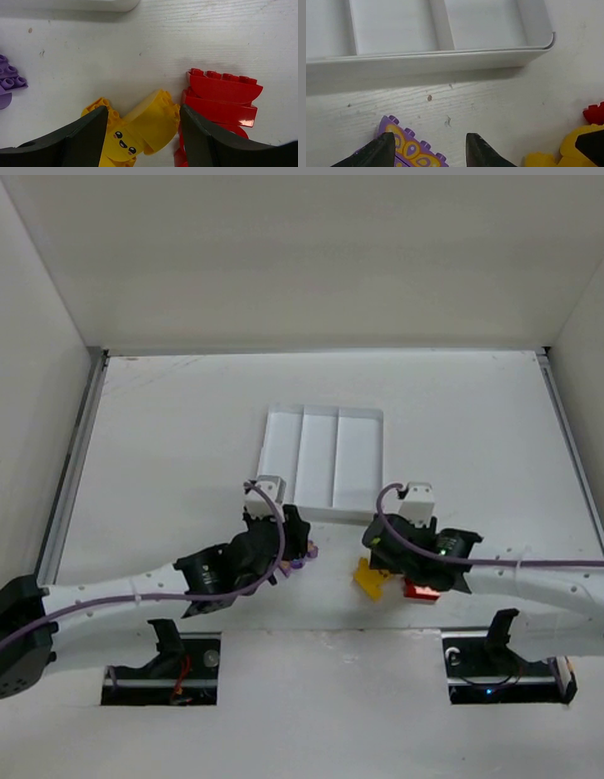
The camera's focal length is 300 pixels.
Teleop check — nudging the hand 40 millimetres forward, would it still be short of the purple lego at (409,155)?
No.
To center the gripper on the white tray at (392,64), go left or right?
Left.
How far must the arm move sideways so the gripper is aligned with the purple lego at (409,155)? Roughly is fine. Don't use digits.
Twenty-one millimetres to the left.
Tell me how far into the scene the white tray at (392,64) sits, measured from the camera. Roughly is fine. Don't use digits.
Two hundred thirty-two millimetres.
